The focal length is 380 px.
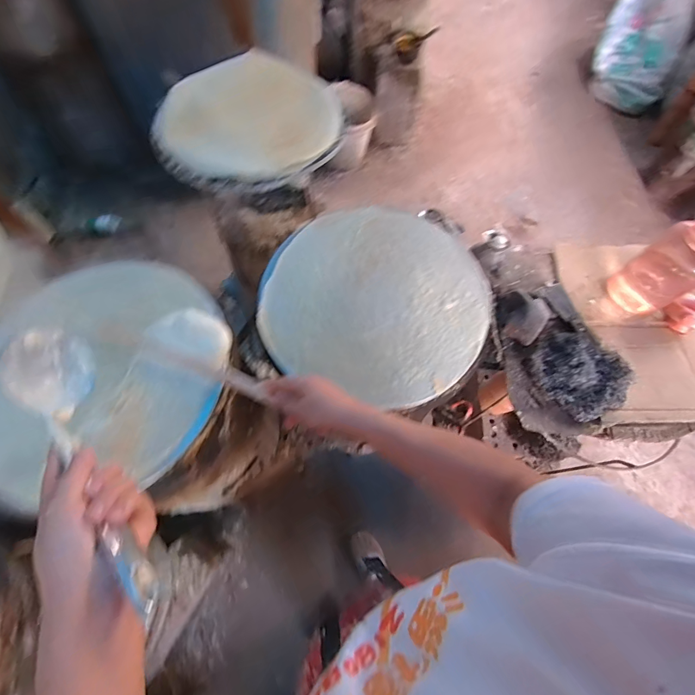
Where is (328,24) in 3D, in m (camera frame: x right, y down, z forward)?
(-0.101, -1.739, 2.057)

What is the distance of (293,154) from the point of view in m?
0.784

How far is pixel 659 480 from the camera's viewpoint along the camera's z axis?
1.353 metres

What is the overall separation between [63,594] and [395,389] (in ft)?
1.409

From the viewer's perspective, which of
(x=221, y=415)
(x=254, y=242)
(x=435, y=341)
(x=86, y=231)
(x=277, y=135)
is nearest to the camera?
(x=221, y=415)

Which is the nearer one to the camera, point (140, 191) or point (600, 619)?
point (600, 619)

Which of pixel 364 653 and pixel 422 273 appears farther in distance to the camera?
pixel 422 273

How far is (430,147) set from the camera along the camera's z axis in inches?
81.56

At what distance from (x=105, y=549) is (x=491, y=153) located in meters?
2.256

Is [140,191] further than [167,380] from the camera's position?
Yes

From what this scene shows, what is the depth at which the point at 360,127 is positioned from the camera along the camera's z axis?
1806mm

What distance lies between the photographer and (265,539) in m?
1.250

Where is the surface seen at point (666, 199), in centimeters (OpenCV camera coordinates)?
(167.4, -77.5, 200.4)

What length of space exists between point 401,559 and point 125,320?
1084 mm

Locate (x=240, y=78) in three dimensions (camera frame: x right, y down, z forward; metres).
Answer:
(-0.232, -0.585, 0.829)

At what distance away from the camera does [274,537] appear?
4.124 ft

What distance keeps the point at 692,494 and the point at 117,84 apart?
8.600ft

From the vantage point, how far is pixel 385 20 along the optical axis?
176.4 centimetres

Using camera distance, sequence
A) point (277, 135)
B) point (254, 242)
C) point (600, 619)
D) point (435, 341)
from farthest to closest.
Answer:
point (254, 242) → point (277, 135) → point (435, 341) → point (600, 619)

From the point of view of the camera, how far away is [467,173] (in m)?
2.047

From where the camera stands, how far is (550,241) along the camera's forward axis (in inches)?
70.88

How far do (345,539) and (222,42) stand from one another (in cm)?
178.6

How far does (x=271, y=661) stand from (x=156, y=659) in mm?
456
